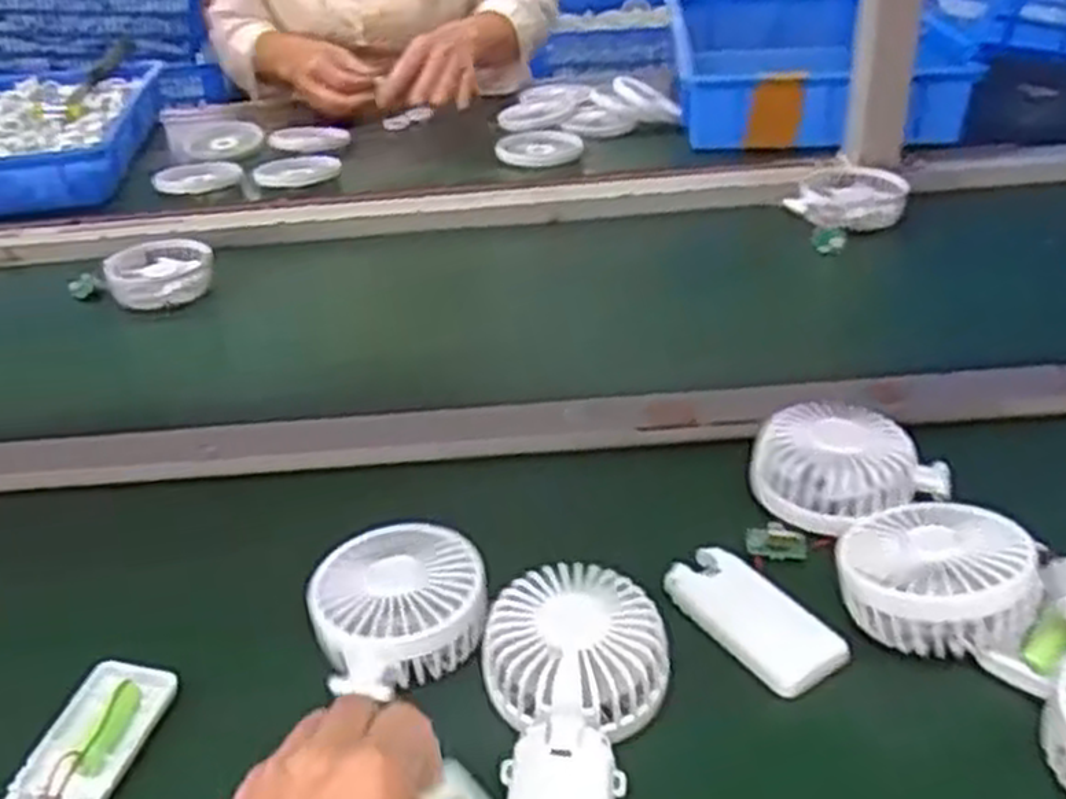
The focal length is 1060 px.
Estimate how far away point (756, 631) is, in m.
0.544
